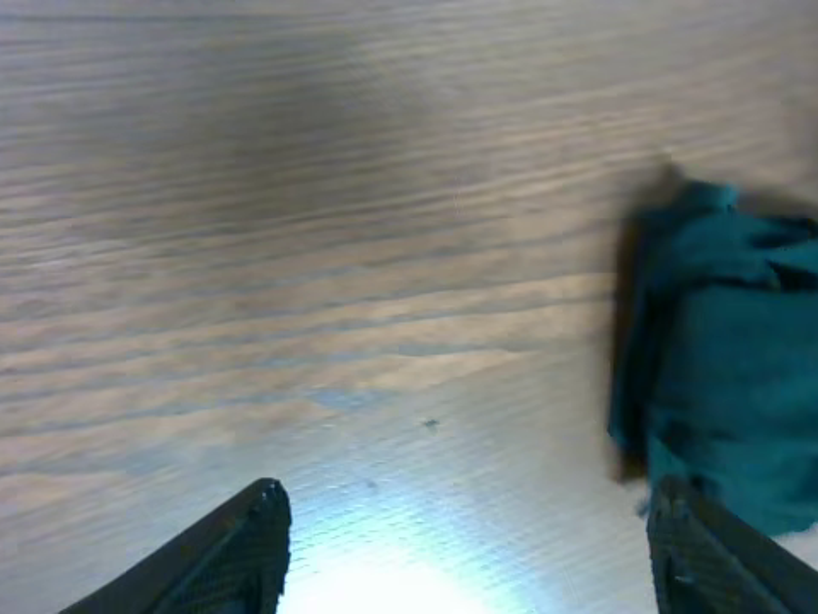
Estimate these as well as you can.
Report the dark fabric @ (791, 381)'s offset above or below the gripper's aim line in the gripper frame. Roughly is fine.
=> 0.05 m down
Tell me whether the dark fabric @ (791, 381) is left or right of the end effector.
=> right
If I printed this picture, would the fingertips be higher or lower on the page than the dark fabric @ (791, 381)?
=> lower
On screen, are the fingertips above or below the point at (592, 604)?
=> above
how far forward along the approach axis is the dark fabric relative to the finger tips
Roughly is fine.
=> 0.12 m
